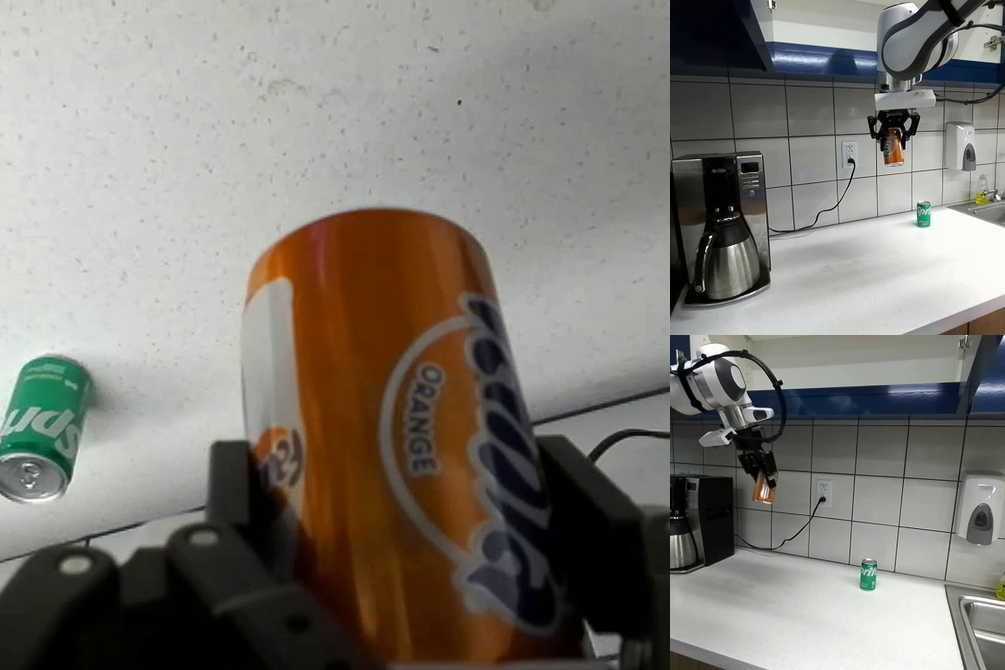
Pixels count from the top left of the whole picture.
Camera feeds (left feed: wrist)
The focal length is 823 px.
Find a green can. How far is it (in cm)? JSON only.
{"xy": [42, 422], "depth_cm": 55.6}
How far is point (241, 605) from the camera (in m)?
0.102
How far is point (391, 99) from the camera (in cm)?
47.2
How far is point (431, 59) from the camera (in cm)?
45.5
